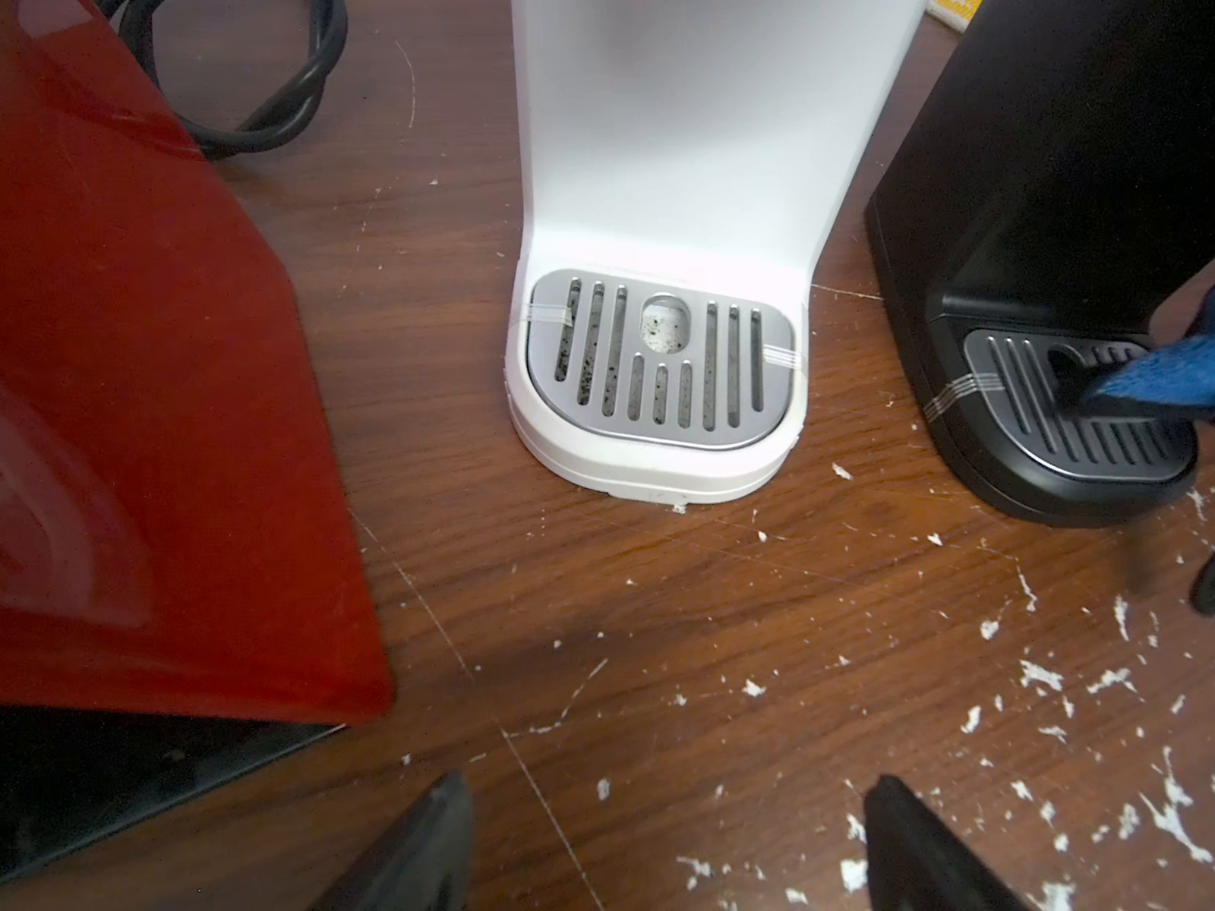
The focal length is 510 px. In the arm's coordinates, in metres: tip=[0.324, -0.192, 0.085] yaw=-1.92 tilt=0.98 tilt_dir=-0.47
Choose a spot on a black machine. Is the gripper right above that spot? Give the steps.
Black machine: pixel (1111, 121)
Going straight down, the gripper lands at: (622, 770)
Gap right in the image ≈ 0.144 m
Gap up in the image ≈ 0.176 m
Image right, in the arm's axes = (cos(yaw), sin(yaw)) = (cos(-1.92), sin(-1.92)) = (-0.342, -0.940)
Image up, in the arm's axes = (-sin(yaw), cos(yaw)) = (0.940, -0.342)
Move = gap right × image right + gap up × image up = 0.144 × (-0.342, -0.940) + 0.176 × (0.940, -0.342) = (0.116, -0.196) m
Goal = tip + move = (0.324, -0.192) + (0.116, -0.196) = (0.440, -0.388) m
Length of the move = √(0.116² + (-0.196)²) = 0.228 m
Lined up (within 0.02 m)? 0.228 ≥ 0.02, so no
